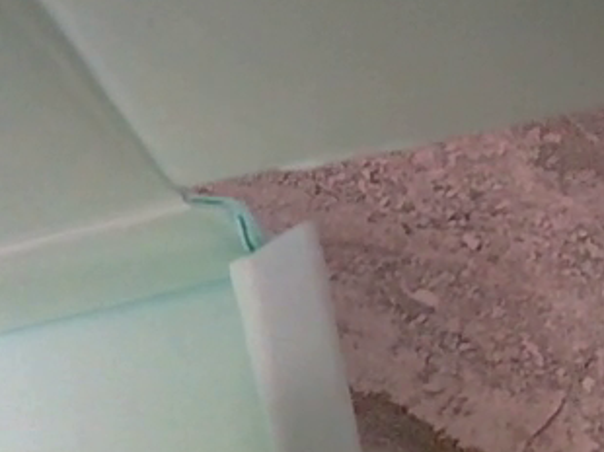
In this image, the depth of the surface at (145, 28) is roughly 9.9 centimetres.
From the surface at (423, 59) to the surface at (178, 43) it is 3.1 centimetres.
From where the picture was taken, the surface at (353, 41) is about 9.6 centimetres away.
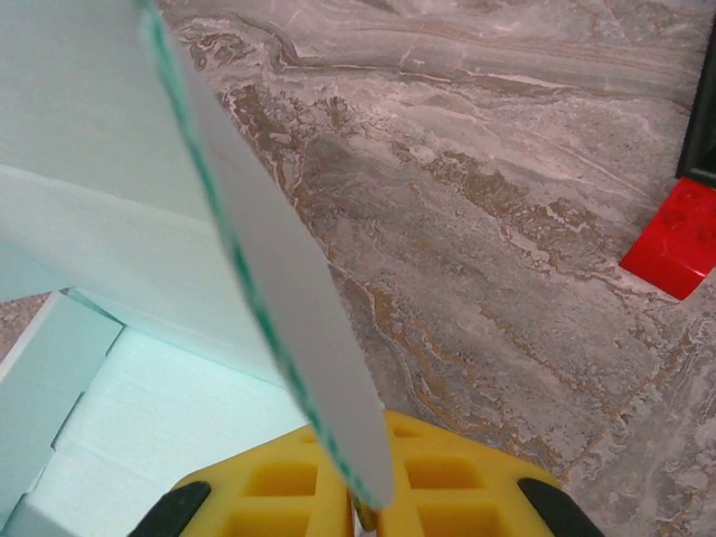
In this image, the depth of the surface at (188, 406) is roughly 19.7 centimetres.
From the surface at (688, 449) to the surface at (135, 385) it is 24.2 centimetres.
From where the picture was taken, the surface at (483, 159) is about 26.1 centimetres away.
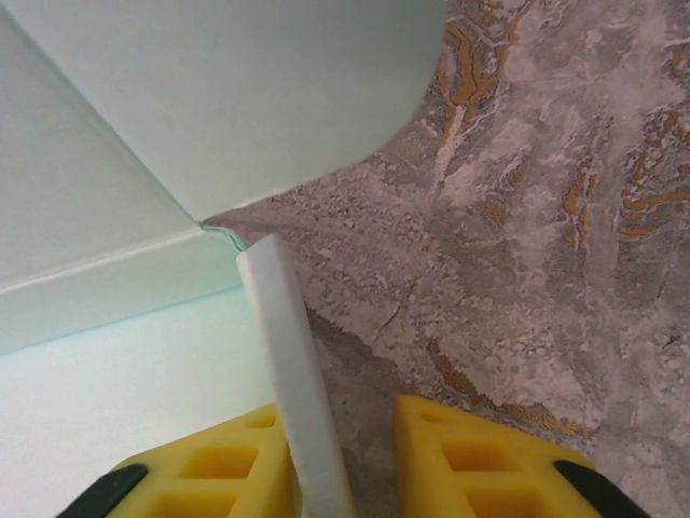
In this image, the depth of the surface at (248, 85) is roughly 10.5 centimetres.
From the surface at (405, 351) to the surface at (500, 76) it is 7.0 centimetres.
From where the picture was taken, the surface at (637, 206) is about 9.3 centimetres away.
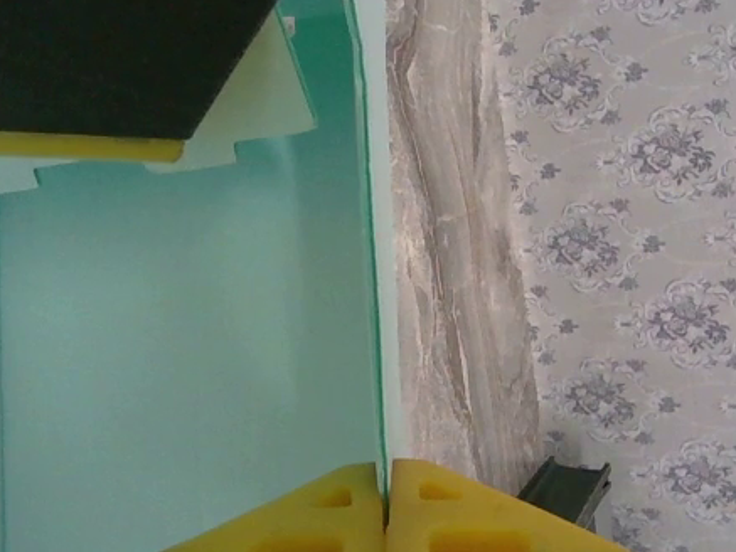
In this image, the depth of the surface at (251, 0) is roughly 6.3 centimetres.
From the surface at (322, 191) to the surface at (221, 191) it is 2.4 centimetres.
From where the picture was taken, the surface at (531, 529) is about 7.2 centimetres away.
